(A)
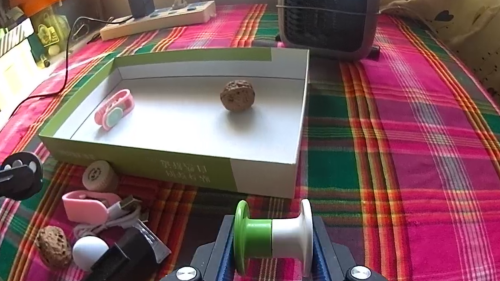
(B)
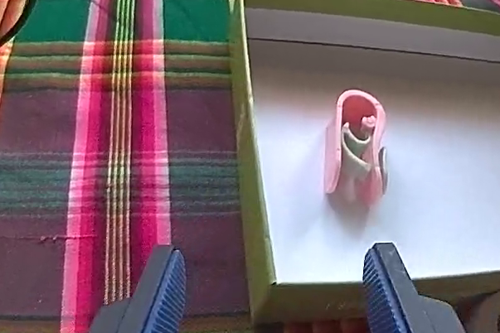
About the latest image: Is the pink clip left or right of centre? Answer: Right.
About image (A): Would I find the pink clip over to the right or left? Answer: Left.
